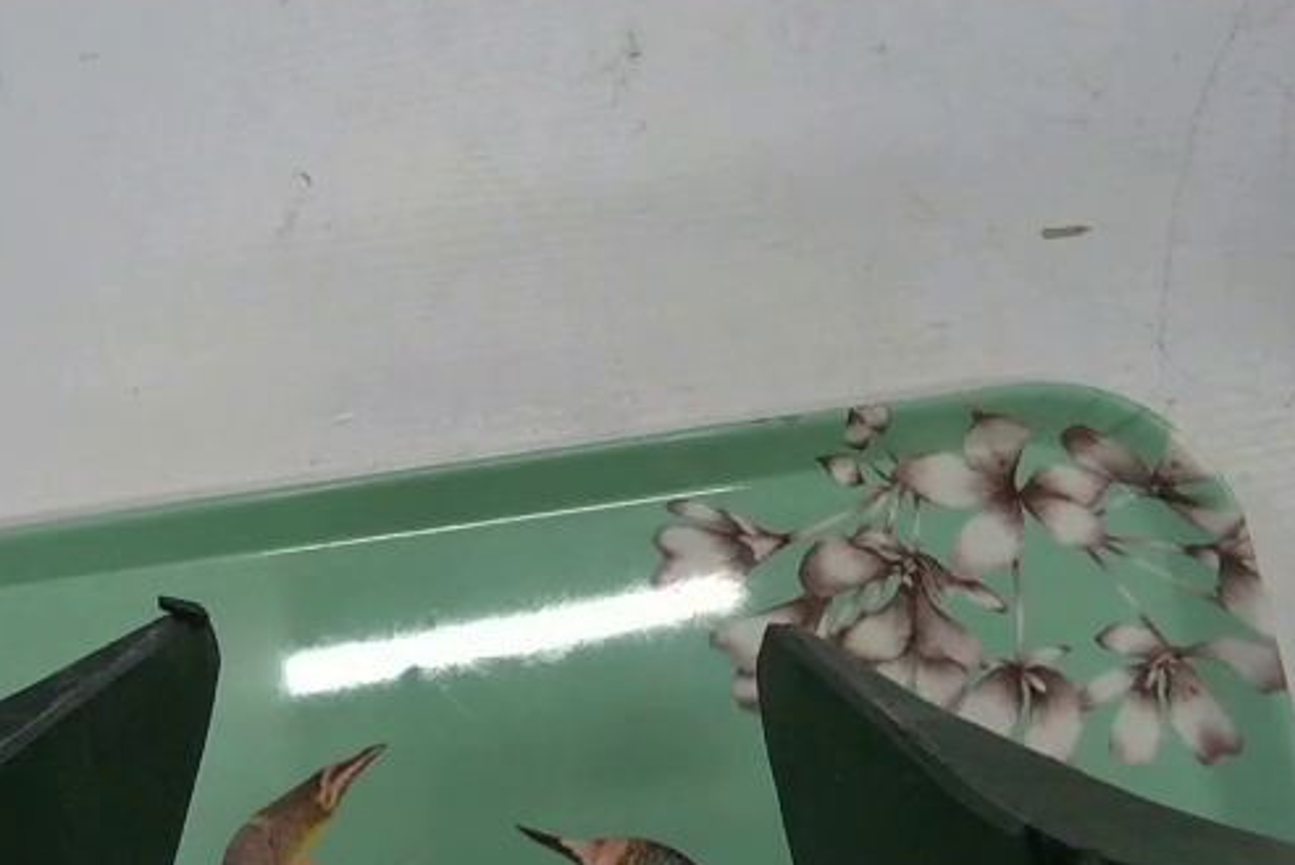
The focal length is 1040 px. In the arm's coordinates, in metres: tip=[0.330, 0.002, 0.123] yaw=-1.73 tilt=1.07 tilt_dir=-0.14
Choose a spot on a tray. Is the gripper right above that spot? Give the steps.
Tray: at (487, 658)
Going straight down, the gripper lands at: (516, 674)
Error right in the picture ≈ -0.007 m
Error up in the picture ≈ 0.004 m
Picture right, in the arm's axes = (cos(yaw), sin(yaw)) = (cos(-1.73), sin(-1.73)) = (-0.159, -0.987)
Picture up, in the arm's axes = (-sin(yaw), cos(yaw)) = (0.987, -0.159)
Move = error right * picture right + error up * picture up = -0.007 * (-0.159, -0.987) + 0.004 * (0.987, -0.159) = (0.005, 0.006) m
Target = tip + move = (0.330, 0.002) + (0.005, 0.006) = (0.335, 0.008) m
Length of the move = sqrt(0.005^2 + 0.006^2) = 0.008 m
Lined up (within 0.02 m)? 0.008 < 0.02, so yes
